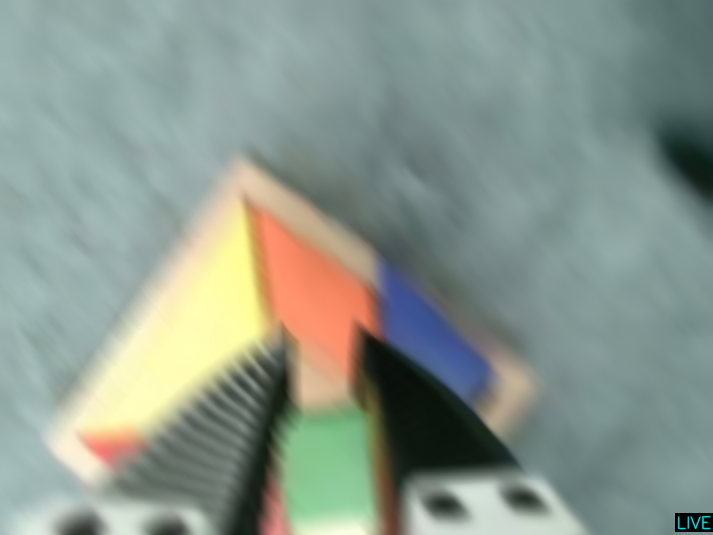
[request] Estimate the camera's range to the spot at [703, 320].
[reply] 15.8 cm.
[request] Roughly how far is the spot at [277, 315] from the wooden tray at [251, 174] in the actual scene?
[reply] 4.8 cm.
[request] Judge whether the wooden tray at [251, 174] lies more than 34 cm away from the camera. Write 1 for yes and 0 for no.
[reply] 0
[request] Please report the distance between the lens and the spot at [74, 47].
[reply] 18.1 cm.
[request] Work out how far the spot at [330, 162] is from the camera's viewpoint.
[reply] 17.0 cm.
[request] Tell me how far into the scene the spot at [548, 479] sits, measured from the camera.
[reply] 16.7 cm.
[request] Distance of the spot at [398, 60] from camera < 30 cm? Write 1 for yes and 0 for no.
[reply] 1
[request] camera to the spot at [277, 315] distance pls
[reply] 16.8 cm.
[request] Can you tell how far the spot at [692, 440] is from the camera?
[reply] 16.0 cm.
